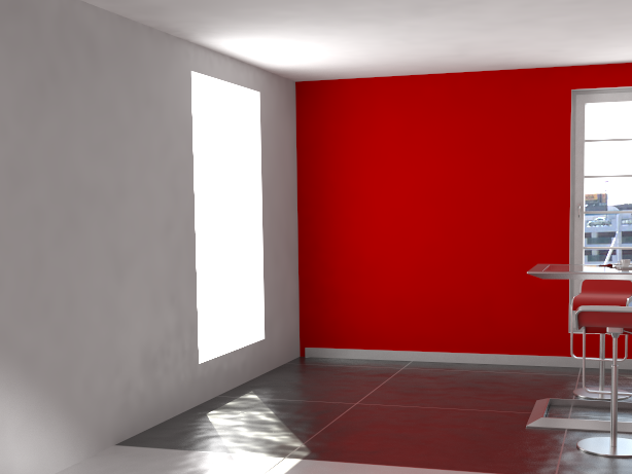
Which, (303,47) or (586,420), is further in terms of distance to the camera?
(303,47)

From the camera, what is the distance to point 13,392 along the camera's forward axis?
4.60 meters

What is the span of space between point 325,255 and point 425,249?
0.96m

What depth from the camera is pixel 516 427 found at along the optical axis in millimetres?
5781

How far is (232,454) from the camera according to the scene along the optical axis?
5230mm

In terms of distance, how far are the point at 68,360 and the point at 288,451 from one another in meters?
1.36

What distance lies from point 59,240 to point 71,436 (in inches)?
43.3

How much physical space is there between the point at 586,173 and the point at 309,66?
101 inches

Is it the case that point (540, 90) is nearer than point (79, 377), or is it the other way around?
point (79, 377)

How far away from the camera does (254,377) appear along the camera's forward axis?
25.0ft

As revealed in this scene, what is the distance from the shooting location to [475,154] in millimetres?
8128

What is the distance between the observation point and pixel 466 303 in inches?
323

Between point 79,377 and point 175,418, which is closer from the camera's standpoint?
point 79,377

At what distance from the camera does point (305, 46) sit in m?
6.79

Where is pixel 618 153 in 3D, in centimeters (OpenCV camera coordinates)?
(260, -71, 786)

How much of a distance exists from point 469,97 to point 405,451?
12.8ft

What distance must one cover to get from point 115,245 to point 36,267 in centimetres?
80

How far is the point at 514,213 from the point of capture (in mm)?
8037

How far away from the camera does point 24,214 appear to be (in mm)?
4706

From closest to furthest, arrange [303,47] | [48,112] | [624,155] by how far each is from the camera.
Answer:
[48,112], [303,47], [624,155]

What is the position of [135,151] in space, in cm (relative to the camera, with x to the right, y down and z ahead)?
(-113, -53, 579)

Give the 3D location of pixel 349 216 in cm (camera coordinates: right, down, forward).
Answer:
(31, -19, 852)

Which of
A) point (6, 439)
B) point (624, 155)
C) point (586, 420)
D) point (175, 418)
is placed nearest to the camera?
point (6, 439)
